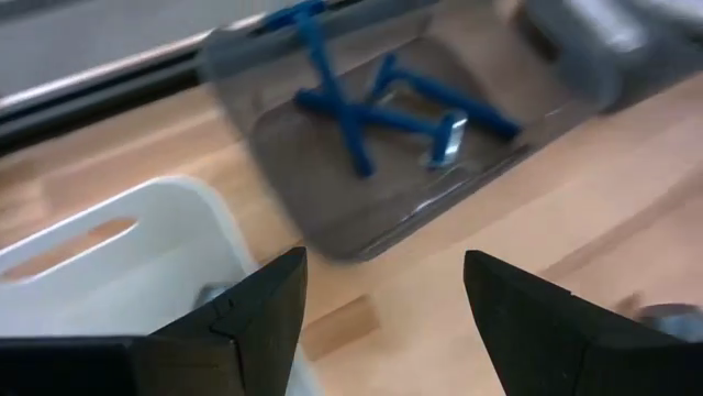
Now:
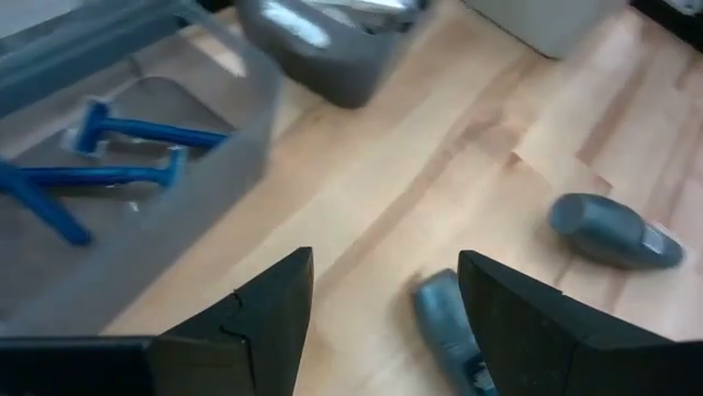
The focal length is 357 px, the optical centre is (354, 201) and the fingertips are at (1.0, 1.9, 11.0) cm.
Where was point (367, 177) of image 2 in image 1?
[603, 188]
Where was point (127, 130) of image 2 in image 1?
[414, 80]
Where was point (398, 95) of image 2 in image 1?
[652, 109]
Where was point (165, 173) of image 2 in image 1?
[445, 132]
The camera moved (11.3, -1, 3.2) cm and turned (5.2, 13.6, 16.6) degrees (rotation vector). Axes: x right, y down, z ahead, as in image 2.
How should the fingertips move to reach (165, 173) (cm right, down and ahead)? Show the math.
In image 1: (445, 132)
Lens distortion: small
Without the rotation = (445, 132) rotated by (-5.2, -13.6, -16.6) degrees = (341, 156)
Disparity in x = 341 - 165 = 176 px
Pixels from centre = 341 - 354 = -13 px
Depth = (focal length · move right - pixels from centre · move ahead) / disparity = (357 · 11.3 - (-13) · 3.2) / 176 = (4034.1 - (-41.6)) / 176 = 4075.7 / 176 = 23.2 cm
Right of the camera ≈ -12.5 cm
Down from the camera ≈ -1.8 cm
Offset = (right, down, depth) - fingertips = (-12.5, -1.8, 23.2) - (1.0, 1.9, 11.0) = (-13.5, -3.7, 12.2) cm
Between the fingers? no
